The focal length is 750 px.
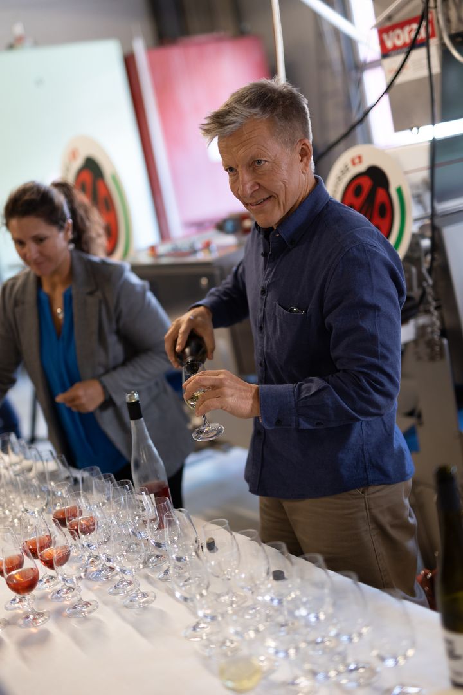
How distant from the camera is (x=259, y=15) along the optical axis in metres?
6.84

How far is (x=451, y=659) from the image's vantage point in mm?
1022

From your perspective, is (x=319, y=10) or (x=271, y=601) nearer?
(x=271, y=601)

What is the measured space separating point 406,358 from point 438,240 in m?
0.45

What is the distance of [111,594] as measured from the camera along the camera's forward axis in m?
1.59

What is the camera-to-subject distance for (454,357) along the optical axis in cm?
279

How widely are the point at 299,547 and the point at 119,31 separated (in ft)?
21.2

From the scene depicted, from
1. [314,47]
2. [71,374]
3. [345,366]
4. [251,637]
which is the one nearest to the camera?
[251,637]

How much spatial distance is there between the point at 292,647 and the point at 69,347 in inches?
64.9

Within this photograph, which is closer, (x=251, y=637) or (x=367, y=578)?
(x=251, y=637)

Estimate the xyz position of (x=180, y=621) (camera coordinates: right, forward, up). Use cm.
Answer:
(-10, 142, -52)

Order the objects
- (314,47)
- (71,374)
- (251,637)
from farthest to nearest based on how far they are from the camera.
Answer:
1. (314,47)
2. (71,374)
3. (251,637)

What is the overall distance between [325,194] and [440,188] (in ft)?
4.01

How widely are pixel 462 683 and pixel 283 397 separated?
68 cm

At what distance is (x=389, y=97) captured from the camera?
9.34 feet

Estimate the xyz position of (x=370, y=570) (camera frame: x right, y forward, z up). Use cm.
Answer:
(32, 175, -52)

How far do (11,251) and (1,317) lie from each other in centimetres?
380

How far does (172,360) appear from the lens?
6.72ft

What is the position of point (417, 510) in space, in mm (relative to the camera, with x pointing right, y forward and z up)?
(694, 2793, -608)

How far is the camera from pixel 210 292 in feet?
7.27

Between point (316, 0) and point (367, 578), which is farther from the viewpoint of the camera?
point (316, 0)

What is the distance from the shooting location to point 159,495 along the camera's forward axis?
206cm

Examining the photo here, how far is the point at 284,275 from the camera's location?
5.65ft
